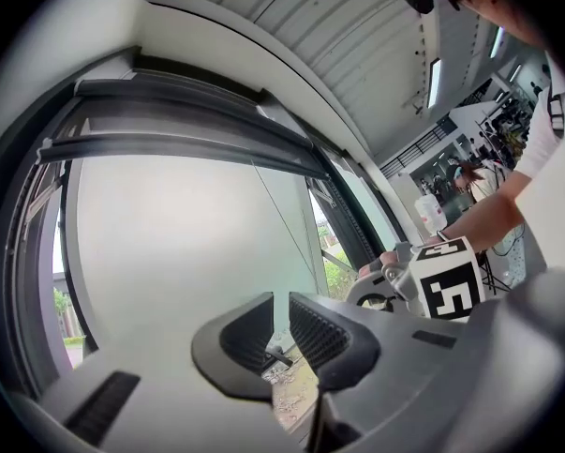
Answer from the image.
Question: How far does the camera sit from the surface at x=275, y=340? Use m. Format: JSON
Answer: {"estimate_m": 0.421}

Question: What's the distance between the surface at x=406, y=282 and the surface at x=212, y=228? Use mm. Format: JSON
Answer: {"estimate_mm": 404}

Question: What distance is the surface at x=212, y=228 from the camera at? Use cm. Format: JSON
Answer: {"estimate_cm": 36.0}

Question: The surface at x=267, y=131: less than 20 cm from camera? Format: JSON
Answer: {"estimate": false}

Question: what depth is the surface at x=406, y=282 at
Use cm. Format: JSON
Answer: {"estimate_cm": 10.7}

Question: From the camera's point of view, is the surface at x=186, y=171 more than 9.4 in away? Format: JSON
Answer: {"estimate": true}

